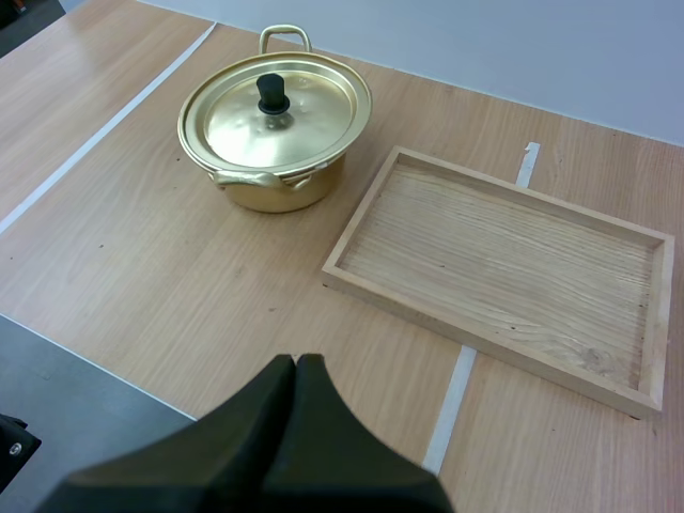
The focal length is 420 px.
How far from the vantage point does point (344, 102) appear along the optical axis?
14.96 inches

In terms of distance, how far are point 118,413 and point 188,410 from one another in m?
0.053

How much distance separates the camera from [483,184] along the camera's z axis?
1.296 ft

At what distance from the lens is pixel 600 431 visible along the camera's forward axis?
0.975ft

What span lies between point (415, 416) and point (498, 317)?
0.343ft

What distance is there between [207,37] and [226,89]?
22.9 cm

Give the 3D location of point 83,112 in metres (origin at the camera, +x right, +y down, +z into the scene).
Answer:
(-0.309, -0.174, 0.487)

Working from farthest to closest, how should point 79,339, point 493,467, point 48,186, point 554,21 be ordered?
point 48,186 > point 554,21 > point 79,339 > point 493,467

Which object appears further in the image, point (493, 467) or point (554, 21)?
point (554, 21)

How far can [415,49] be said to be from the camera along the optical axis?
19.16 inches

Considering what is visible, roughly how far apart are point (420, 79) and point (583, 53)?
0.175 metres

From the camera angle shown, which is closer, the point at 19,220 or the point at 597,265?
the point at 597,265

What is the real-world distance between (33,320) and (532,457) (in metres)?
0.410

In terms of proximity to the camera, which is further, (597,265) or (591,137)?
(591,137)

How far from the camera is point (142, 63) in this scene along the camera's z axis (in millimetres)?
535

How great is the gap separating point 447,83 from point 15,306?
1.652 feet

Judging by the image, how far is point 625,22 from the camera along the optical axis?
377mm

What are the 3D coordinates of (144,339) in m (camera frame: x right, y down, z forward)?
(-0.164, 0.065, 0.339)

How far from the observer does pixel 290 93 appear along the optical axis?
1.254 ft

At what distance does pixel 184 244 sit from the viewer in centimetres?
38.8

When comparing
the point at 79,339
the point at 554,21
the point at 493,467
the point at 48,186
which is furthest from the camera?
the point at 48,186

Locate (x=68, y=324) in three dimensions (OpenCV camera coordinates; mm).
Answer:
(-233, 55, 347)

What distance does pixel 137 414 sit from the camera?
0.307m
